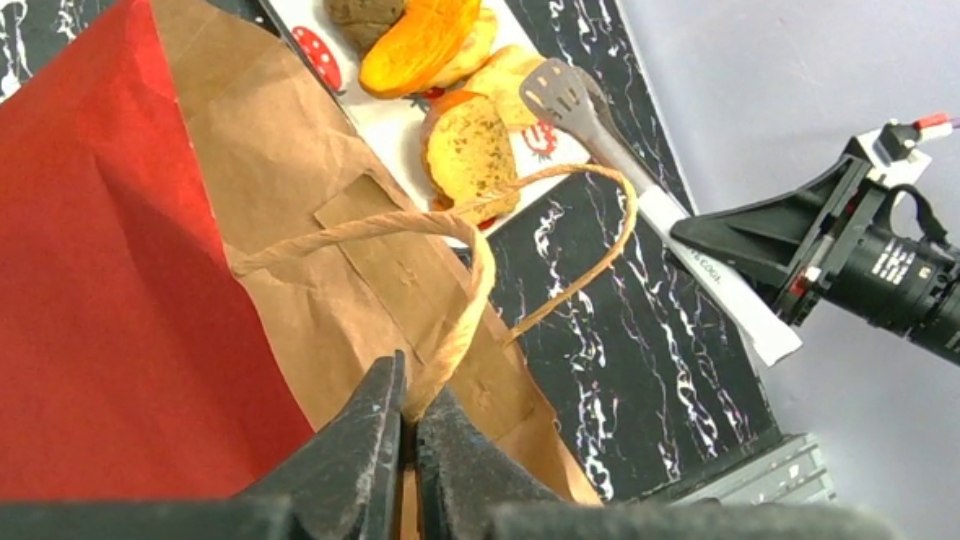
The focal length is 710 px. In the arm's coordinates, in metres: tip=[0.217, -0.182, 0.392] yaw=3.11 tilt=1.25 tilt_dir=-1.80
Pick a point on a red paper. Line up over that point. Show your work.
Red paper: pixel (130, 413)
Where the gripper would land: (129, 467)
Gap right in the picture ≈ -0.040 m
Gap up in the picture ≈ 0.001 m
Picture right, in the arm's axes = (cos(yaw), sin(yaw)) = (cos(3.11), sin(3.11)) = (-1.000, 0.032)
Picture up, in the arm's axes = (-sin(yaw), cos(yaw)) = (-0.032, -1.000)
Move = gap right · picture right + gap up · picture up = -0.040 · (-1.000, 0.032) + 0.001 · (-0.032, -1.000) = (0.040, -0.002) m
Target = tip + move = (0.217, -0.182) + (0.040, -0.002) = (0.257, -0.184) m
Distance to move = √(0.040² + (-0.002)²) = 0.040 m
Lined up before the move (within 0.02 m)? 0.040 ≥ 0.02, so no
